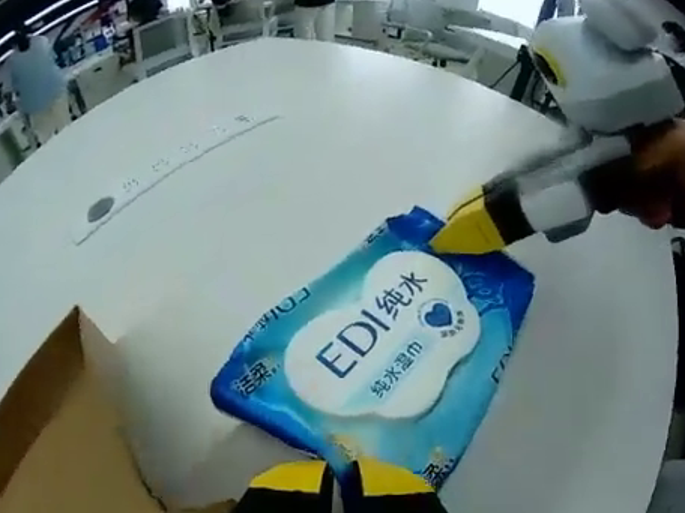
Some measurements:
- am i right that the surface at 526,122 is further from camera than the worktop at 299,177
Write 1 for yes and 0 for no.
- 1
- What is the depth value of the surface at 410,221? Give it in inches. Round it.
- 8 in
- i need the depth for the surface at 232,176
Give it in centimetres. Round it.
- 30 cm
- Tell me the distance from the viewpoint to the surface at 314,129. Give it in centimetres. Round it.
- 36 cm
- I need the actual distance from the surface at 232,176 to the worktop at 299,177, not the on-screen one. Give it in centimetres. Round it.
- 7 cm
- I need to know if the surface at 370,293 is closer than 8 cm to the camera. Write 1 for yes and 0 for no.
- 0
